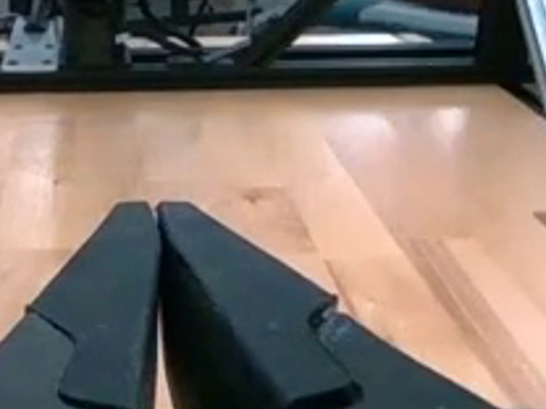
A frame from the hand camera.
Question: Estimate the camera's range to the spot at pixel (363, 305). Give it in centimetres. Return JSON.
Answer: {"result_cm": 48}

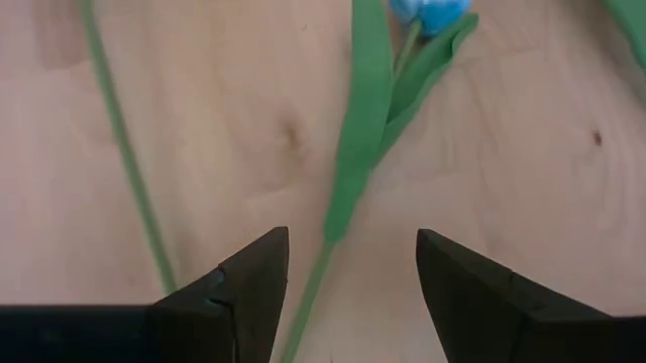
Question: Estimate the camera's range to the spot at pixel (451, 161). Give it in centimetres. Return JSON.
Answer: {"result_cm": 15}

